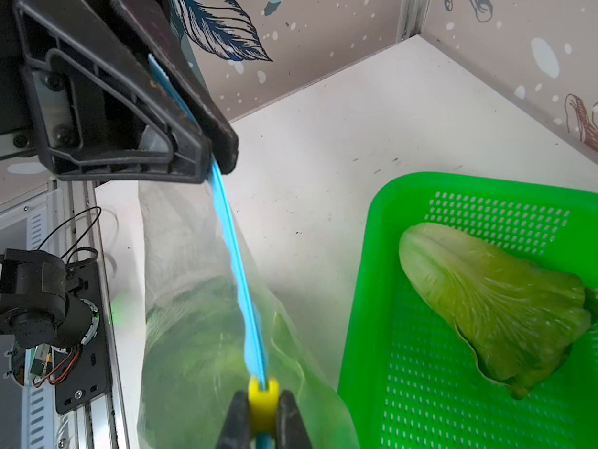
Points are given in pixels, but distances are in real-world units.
Going straight from the spot at column 30, row 59 to the spot at column 339, row 302 covers 387 millimetres.
In the real scene, the spot at column 523, row 50 and the spot at column 500, row 115 are separated by 113 millimetres, point to point.
In camera coordinates, the spot at column 30, row 59 has a depth of 104 millimetres.
